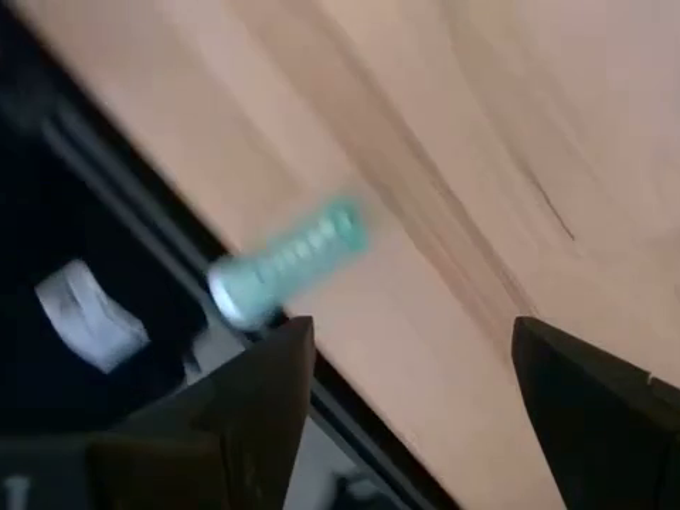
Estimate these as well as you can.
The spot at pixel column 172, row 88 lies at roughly 6.9 in from the camera.
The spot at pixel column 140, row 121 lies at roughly 7.3 in from the camera.
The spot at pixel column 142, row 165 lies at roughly 7.6 in from the camera.
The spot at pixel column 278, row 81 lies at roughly 6.4 in from the camera.
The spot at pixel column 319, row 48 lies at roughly 6.1 in from the camera.
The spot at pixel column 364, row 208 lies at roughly 6.9 in from the camera.
